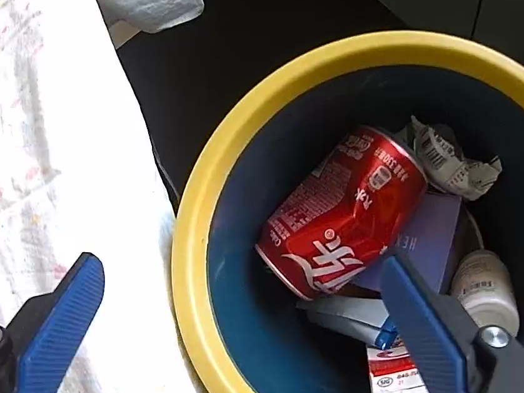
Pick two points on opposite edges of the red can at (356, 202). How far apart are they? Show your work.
Real span: about 10.7 cm
Edge pixels: (282, 280), (407, 150)
Span in pixels = sqrt((407 - 282)^2 + (280 - 150)^2) = 180 px
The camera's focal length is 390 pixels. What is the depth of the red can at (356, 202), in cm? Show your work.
Depth = focal length * real span / span in pixels = 390 * 10.7 / 180 = 23.2 cm
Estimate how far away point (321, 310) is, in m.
0.270
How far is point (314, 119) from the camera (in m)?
0.230
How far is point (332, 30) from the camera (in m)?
0.939
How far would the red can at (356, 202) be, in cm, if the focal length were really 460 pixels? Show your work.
Depth = focal length * real span / span in pixels = 460 * 10.7 / 180 = 27.3 cm
